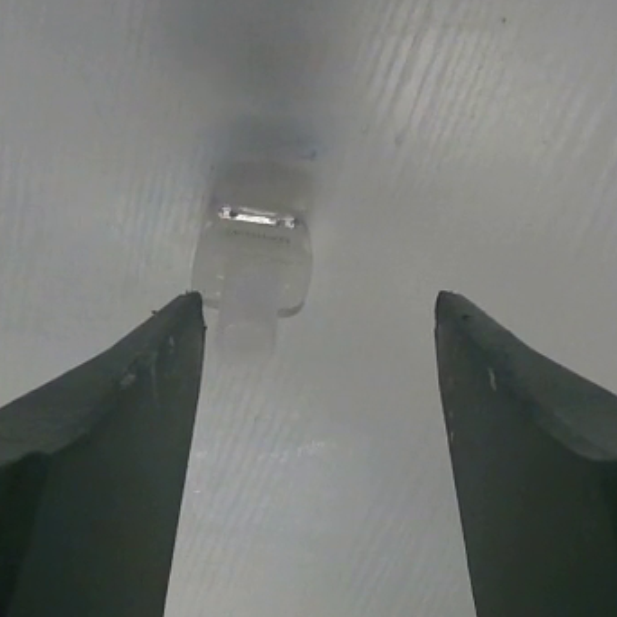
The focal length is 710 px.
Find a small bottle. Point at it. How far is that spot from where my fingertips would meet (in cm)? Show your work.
Where the fingertips would meet: pixel (318, 308), depth ≈ 14.9 cm
Small bottle: pixel (253, 257), depth ≈ 24.0 cm
Ahead = object depth − fingertip depth = 24.0 − 14.9 = 9.1 cm
Right of the fingertips ≈ -2.3 cm
Down from the fingertips ≈ -0.7 cm
Straight-line distance = √(ahead² + right² + down²) = √(9.1² + (-2.3)² + (-0.7)²) = 9.4 cm
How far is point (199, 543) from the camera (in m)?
0.292
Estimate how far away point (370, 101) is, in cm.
22.2
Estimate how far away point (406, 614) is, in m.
0.318
